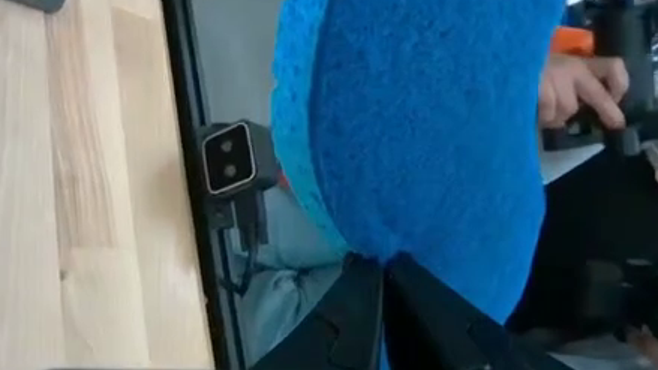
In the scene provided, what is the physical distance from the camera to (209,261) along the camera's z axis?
0.35 meters

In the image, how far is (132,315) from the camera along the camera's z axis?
28.8cm

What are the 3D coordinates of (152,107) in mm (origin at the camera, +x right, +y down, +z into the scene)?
(-130, -57, 355)

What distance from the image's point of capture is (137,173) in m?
0.33

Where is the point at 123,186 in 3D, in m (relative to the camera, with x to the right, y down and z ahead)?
(-0.133, 0.001, 0.313)

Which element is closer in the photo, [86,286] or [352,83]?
[352,83]

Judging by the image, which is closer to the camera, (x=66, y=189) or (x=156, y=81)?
(x=66, y=189)

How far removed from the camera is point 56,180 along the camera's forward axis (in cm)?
27.7

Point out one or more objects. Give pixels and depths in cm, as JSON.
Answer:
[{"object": "sponge", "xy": [420, 116], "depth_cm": 10.5}]

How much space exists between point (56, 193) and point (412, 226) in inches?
9.53

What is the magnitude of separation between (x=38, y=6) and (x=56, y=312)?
0.19 meters

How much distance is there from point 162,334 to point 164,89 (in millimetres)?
183

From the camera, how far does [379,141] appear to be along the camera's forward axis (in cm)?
10.3

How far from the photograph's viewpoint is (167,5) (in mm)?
407

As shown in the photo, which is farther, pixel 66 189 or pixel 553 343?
pixel 553 343

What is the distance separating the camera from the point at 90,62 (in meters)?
0.32

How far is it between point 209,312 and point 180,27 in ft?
0.77

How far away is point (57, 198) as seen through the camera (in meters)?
0.28
